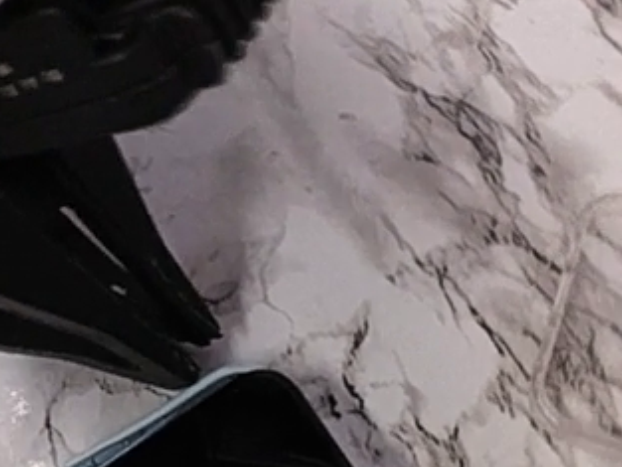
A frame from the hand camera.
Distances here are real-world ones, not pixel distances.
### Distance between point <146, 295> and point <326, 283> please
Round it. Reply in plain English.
6 cm

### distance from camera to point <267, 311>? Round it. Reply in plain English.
Depth: 20 cm.

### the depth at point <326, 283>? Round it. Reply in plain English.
Looks like 20 cm.

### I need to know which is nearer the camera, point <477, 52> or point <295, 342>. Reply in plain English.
Point <295, 342> is the nearer one.

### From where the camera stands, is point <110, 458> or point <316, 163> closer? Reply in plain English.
Looks like point <110, 458>.

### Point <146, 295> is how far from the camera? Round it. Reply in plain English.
17 cm.

